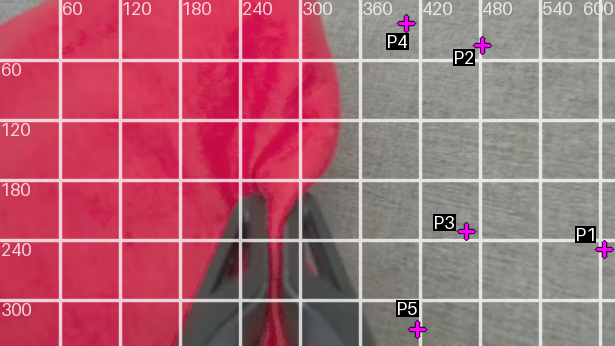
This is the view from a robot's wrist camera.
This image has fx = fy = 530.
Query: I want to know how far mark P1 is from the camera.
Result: Approximately 14.0 cm.
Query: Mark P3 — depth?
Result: Approximately 14.7 cm.
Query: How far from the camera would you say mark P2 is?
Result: Approximately 16.7 cm.
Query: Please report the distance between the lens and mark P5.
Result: Approximately 14.1 cm.
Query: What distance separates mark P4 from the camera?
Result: Approximately 17.5 cm.
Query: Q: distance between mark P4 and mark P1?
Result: Approximately 8.7 cm.
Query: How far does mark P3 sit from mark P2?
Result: Approximately 6.0 cm.
